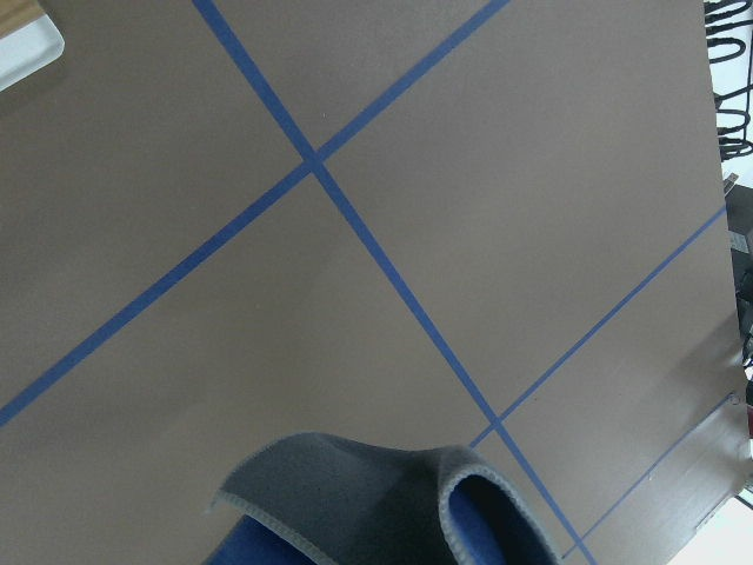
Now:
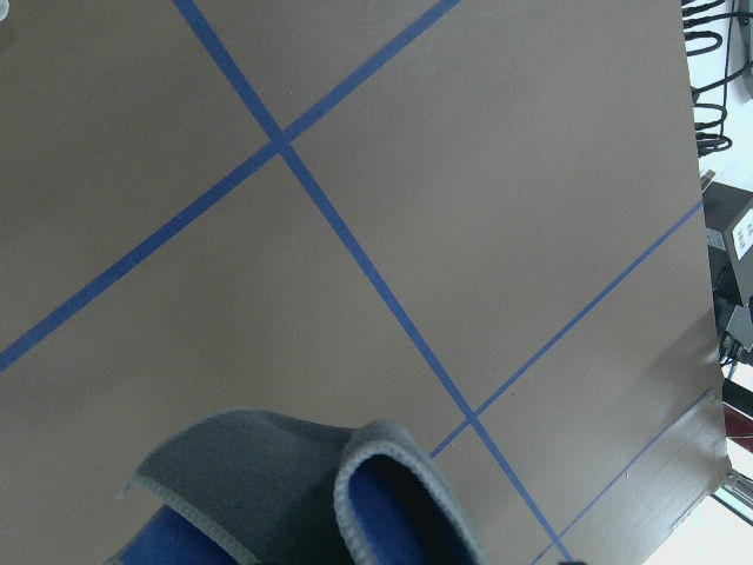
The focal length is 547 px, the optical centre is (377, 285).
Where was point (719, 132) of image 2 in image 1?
[742, 137]
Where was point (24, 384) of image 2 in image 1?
[73, 396]
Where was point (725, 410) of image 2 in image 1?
[748, 412]
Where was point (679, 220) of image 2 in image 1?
[702, 226]
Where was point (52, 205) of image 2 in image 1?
[101, 228]
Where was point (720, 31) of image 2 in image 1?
[743, 37]
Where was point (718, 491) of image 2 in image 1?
[742, 492]
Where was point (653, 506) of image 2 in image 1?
[676, 508]
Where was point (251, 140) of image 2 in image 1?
[286, 161]
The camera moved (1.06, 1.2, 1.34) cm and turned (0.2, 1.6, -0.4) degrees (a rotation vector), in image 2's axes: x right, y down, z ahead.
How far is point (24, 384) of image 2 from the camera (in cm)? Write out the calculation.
Match in image 1: (73, 396)
Lens distortion: small
With the camera's turn undone = (73, 396) rotated by (-0.2, -1.6, 0.4) degrees = (52, 398)
Parallax in x = 52 - 24 = 28 px
Pixels from centre = 52 - 377 = -325 px
Depth = (focal length * move right - pixels from centre * move ahead) / parallax = (547 * 1.06 - (-325) * 1.34) / 28 = (579.82 - (-435.5)) / 28 = 1015.32 / 28 = 36.3 cm
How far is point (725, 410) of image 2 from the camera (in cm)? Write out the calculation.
Match in image 1: (748, 412)
Lens distortion: small
With the camera's turn undone = (748, 412) rotated by (-0.2, -1.6, 0.4) degrees = (726, 414)
Parallax in y = 414 - 410 = 4 px, too small to triangulate
Depth by eye ≈ 104.2 cm
